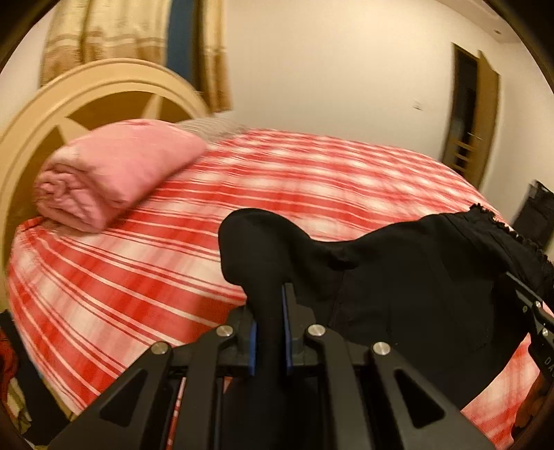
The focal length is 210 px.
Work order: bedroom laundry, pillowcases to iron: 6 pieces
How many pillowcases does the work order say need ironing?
6 pieces
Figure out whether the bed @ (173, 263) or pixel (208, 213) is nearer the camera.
bed @ (173, 263)
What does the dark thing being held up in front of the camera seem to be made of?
Soft black fabric
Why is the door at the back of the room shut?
It isn't shut; it's standing open.
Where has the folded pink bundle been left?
It is on the bed, next to the curved headboard.
